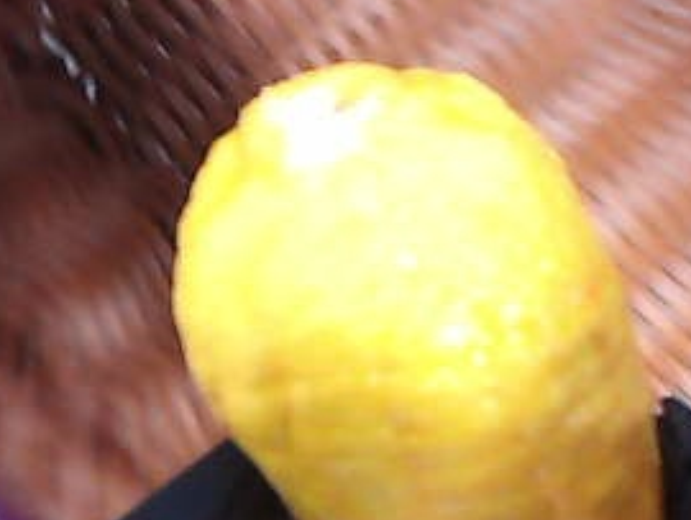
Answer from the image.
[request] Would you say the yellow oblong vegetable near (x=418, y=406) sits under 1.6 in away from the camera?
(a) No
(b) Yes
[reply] (a)
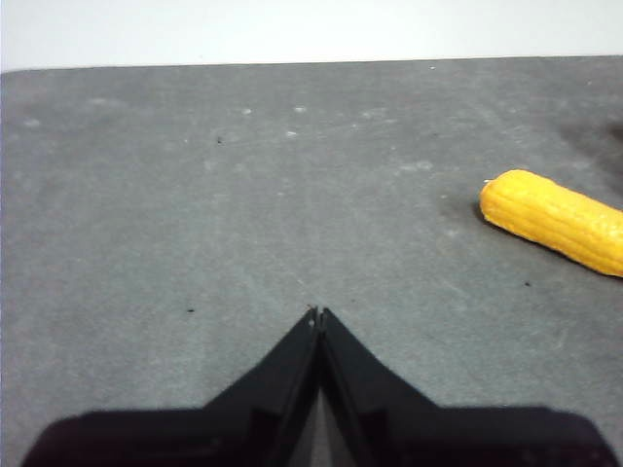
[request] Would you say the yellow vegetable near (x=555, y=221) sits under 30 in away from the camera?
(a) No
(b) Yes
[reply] (b)
